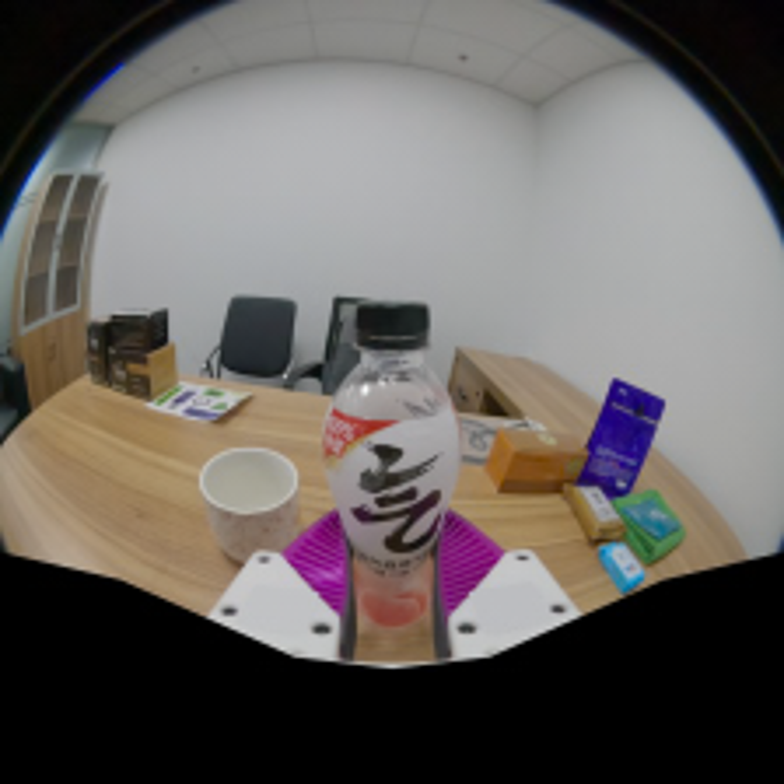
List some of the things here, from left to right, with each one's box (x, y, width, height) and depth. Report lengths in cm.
white ceramic cup: [200, 448, 98, 116]; 27.4 cm
black office chair: [203, 298, 95, 84]; 136.8 cm
black office chair: [284, 298, 84, 98]; 118.5 cm
orange cardboard box: [486, 430, 102, 64]; 39.2 cm
brown snack package: [564, 483, 62, 59]; 33.5 cm
purple snack bag: [578, 378, 87, 119]; 40.5 cm

